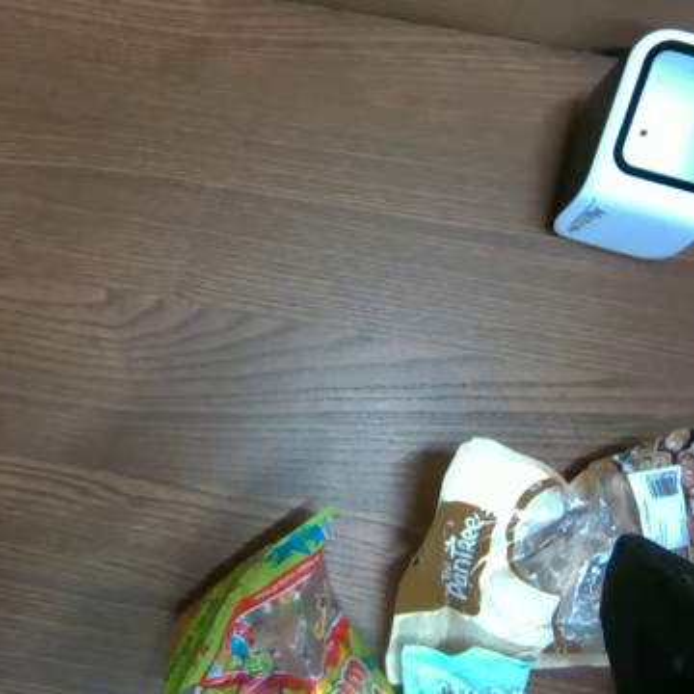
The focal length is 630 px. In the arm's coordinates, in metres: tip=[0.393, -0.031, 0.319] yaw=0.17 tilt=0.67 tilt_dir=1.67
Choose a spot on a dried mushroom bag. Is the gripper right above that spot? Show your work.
Dried mushroom bag: pixel (268, 639)
Going straight down, the gripper lands at: (233, 502)
Error right in the picture ≈ 0.021 m
Error up in the picture ≈ -0.073 m
Picture right, in the arm's axes = (cos(yaw), sin(yaw)) = (cos(0.17), sin(0.17)) = (0.986, 0.169)
Picture up, in the arm's axes = (-sin(yaw), cos(yaw)) = (-0.169, 0.986)
Move = error right · picture right + error up · picture up = 0.021 · (0.986, 0.169) + (-0.073) · (-0.169, 0.986) = (0.033, -0.068) m
Target = tip + move = (0.393, -0.031) + (0.033, -0.068) = (0.426, -0.099) m
Length of the move = √(0.033² + (-0.068)²) = 0.076 m
Lined up (within 0.02 m)? 0.076 ≥ 0.02, so no
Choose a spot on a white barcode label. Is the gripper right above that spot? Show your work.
White barcode label: pixel (654, 482)
Going straight down, the gripper lands at: (233, 502)
Error right in the picture ≈ 0.256 m
Error up in the picture ≈ 0.014 m
Picture right, in the arm's axes = (cos(yaw), sin(yaw)) = (cos(0.17), sin(0.17)) = (0.986, 0.169)
Picture up, in the arm's axes = (-sin(yaw), cos(yaw)) = (-0.169, 0.986)
Move = error right · picture right + error up · picture up = 0.256 · (0.986, 0.169) + 0.014 · (-0.169, 0.986) = (0.250, 0.057) m
Target = tip + move = (0.393, -0.031) + (0.250, 0.057) = (0.643, 0.026) m
Length of the move = √(0.250² + 0.057²) = 0.256 m
Lined up (within 0.02 m)? 0.256 ≥ 0.02, so no
